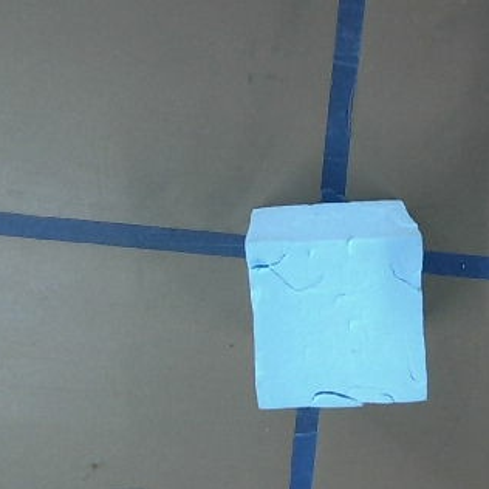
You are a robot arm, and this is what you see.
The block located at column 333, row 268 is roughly 6 cm across.
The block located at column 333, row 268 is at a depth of 24 cm.
